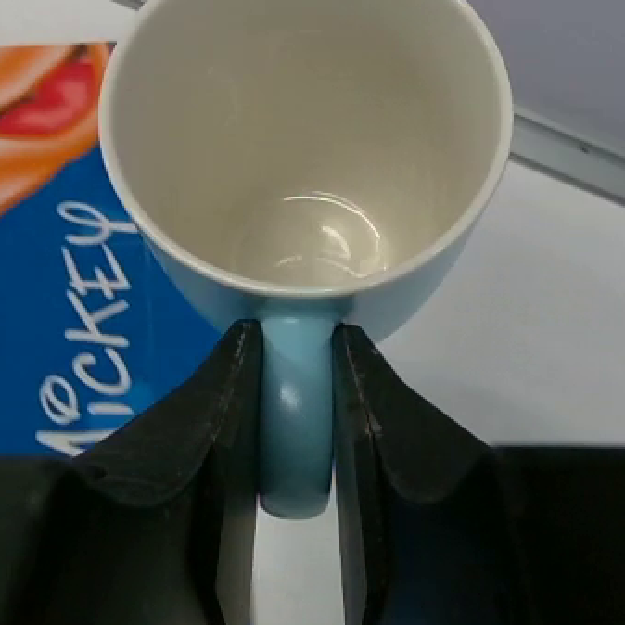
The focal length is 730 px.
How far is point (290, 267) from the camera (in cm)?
19.8
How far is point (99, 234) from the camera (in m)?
0.40
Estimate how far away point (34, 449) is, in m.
0.35
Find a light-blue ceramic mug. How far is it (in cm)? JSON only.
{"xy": [308, 97], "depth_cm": 17.7}
